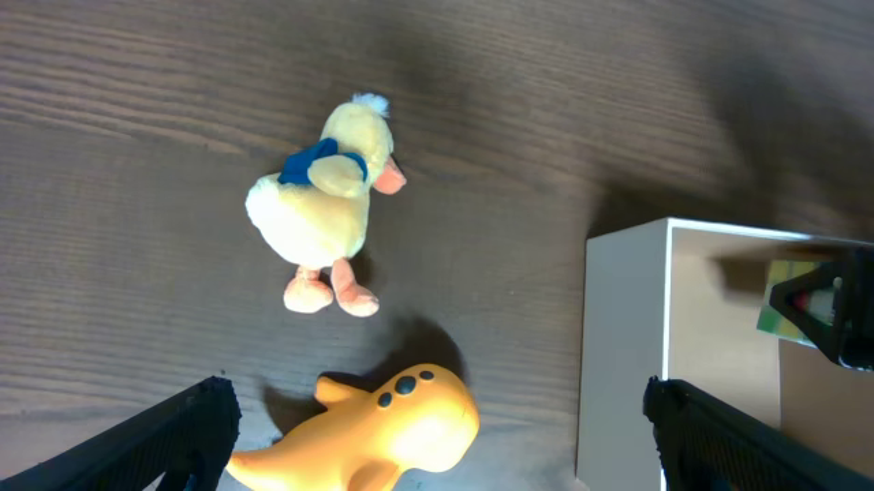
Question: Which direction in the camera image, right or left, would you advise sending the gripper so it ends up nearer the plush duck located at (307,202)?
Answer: left

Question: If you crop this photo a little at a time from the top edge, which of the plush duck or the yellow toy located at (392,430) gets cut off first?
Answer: the plush duck

